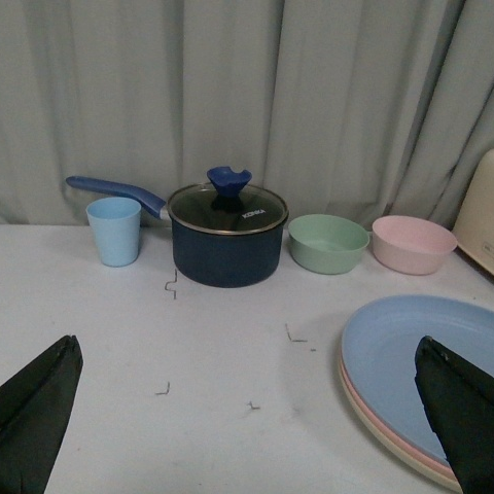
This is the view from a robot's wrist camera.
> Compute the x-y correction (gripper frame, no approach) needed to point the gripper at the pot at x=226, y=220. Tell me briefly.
You'd move 24 millimeters right and 161 millimeters down.
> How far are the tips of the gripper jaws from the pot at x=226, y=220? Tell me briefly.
Close to 435 millimeters.
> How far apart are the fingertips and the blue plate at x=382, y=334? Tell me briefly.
Around 414 millimeters to the blue plate.
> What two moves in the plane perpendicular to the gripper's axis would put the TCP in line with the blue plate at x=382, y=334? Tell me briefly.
Move 194 millimeters right and 241 millimeters down.
